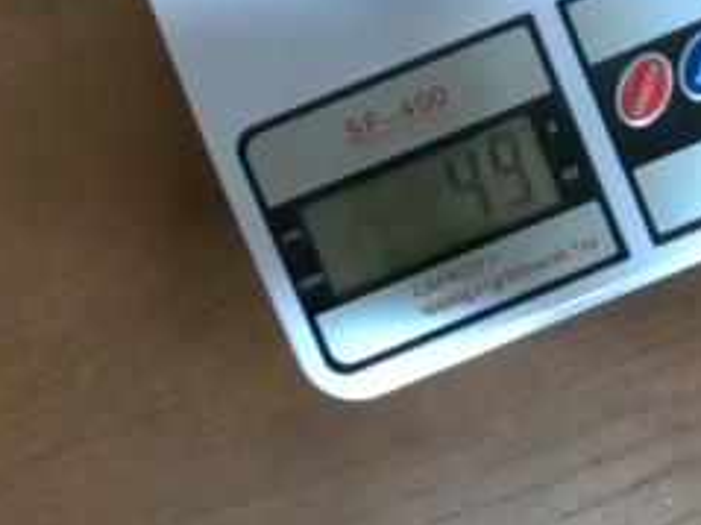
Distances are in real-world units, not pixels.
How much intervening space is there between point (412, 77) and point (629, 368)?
0.261 feet

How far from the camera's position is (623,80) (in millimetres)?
194

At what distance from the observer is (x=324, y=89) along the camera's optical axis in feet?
0.655

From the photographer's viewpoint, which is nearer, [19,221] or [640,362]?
[640,362]

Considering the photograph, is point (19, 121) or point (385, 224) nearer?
point (385, 224)

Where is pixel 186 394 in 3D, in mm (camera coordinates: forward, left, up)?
(220, 36, -30)

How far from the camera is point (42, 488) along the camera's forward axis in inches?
8.78

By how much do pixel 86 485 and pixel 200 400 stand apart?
0.032 m

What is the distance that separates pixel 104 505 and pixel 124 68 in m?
0.100

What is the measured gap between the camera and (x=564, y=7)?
0.639ft

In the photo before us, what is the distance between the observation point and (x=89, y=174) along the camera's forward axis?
227 mm

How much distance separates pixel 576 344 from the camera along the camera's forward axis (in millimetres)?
210

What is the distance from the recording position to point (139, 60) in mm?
228

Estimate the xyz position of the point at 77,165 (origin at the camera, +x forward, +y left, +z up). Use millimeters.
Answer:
(228, 62, 22)

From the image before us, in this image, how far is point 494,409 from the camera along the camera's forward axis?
0.692 feet

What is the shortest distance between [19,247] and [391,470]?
3.93 inches

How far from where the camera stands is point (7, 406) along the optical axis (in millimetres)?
226

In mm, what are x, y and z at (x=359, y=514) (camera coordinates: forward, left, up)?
(213, -2, -56)

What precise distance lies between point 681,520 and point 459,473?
5.0 cm

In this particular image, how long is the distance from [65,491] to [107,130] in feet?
0.272

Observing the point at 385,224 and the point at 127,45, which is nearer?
the point at 385,224
